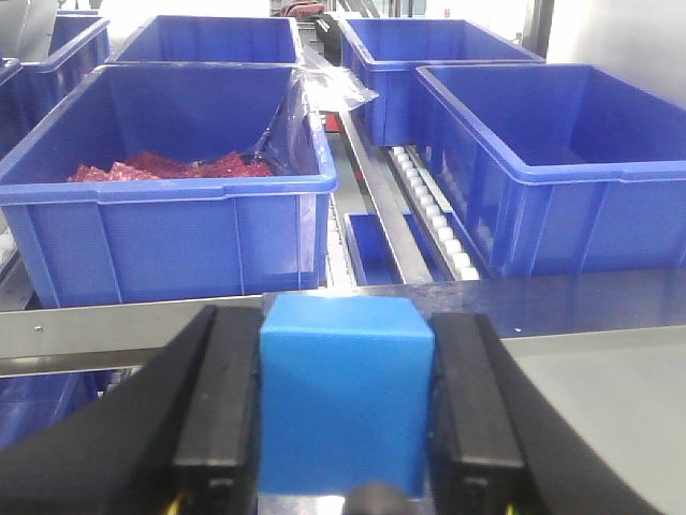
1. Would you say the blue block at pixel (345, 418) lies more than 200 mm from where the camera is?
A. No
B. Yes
A. No
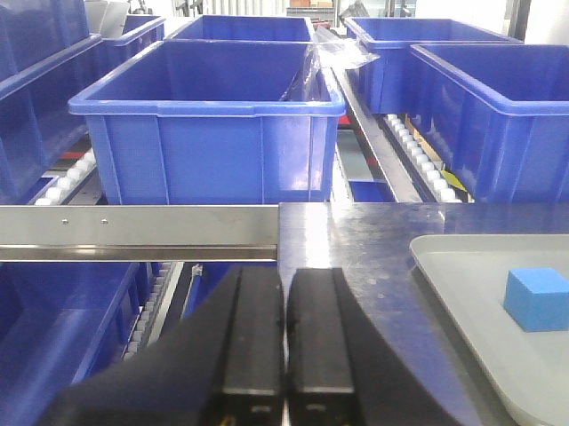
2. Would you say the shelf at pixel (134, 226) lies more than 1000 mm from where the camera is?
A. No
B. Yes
A. No
